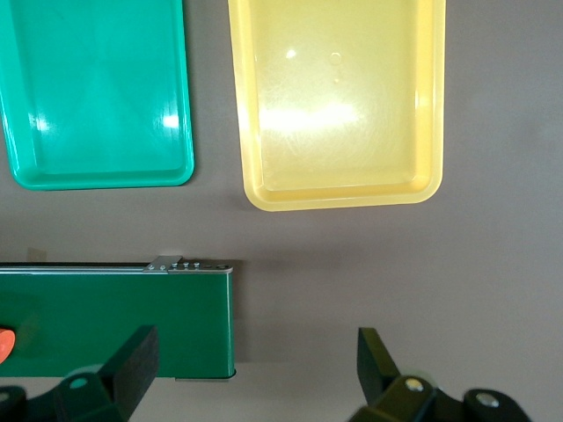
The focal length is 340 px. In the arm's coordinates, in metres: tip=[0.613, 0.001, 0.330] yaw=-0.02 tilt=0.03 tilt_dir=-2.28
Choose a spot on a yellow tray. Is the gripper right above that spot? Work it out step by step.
Yellow tray: at (339, 78)
Where the gripper would land: (278, 221)
Offset right in the picture ≈ 0.082 m
Offset up in the picture ≈ 0.194 m
Picture right, in the arm's axes = (cos(yaw), sin(yaw)) = (cos(-0.02), sin(-0.02)) = (1.000, -0.020)
Picture up, in the arm's axes = (-sin(yaw), cos(yaw)) = (0.020, 1.000)
Move = offset right * picture right + offset up * picture up = 0.082 * (1.000, -0.020) + 0.194 * (0.020, 1.000) = (0.086, 0.192) m
New position = tip + move = (0.613, 0.001) + (0.086, 0.192) = (0.699, 0.193) m
Length of the move = sqrt(0.086^2 + 0.192^2) = 0.210 m
Lined up (within 0.02 m)? 0.210 >= 0.02, so no
